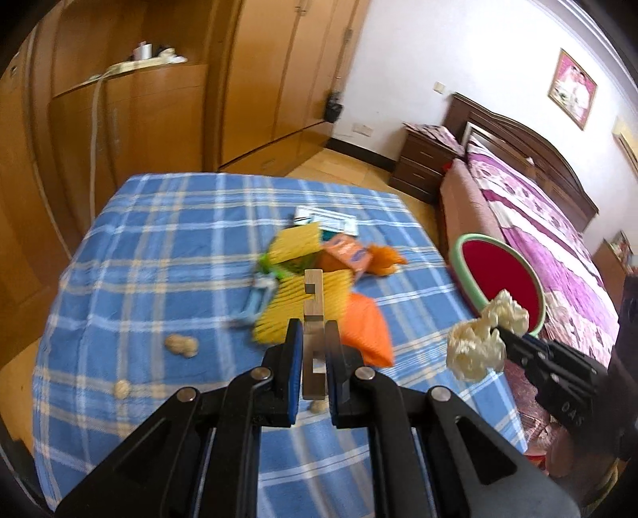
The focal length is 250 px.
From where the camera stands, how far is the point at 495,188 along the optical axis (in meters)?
1.193

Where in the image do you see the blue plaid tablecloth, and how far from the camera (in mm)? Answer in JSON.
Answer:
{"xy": [160, 247], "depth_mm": 262}

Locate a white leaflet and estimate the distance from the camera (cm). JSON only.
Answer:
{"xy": [327, 219], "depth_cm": 34.4}

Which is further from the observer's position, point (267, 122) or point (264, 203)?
point (267, 122)

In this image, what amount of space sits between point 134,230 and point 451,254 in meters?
0.492

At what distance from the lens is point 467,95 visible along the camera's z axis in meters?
1.399

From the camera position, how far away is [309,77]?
3.534ft

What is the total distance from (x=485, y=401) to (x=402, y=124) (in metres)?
2.193

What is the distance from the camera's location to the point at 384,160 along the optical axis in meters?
2.074

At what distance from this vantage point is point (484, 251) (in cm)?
43.7

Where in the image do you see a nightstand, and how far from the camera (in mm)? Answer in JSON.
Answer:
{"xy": [423, 159], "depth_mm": 1639}

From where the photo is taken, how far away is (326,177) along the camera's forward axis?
172.2 centimetres

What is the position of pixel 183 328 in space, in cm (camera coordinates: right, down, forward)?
(-12.6, 6.2, 20.5)

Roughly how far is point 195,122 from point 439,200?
1.702 metres

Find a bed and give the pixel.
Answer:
(558, 239)

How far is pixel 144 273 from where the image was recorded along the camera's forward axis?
23.1 centimetres

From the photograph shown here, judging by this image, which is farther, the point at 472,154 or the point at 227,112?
the point at 472,154

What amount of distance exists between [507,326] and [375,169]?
7.179ft

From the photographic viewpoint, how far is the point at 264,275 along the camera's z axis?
25.6cm

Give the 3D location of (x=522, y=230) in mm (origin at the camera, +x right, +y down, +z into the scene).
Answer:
(897, -143, 779)

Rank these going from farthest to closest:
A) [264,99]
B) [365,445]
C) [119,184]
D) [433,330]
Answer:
[264,99], [119,184], [433,330], [365,445]
